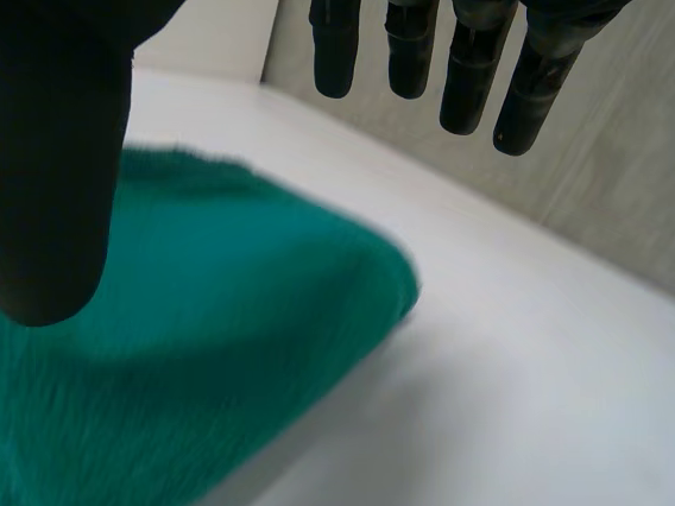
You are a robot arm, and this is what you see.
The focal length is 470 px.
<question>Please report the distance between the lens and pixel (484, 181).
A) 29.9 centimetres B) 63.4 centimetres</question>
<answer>B</answer>
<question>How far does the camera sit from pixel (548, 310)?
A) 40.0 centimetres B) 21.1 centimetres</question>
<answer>A</answer>
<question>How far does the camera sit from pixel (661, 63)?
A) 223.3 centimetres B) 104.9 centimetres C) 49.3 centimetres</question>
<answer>C</answer>
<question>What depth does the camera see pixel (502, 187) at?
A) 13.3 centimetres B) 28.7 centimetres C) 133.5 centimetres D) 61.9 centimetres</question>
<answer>D</answer>
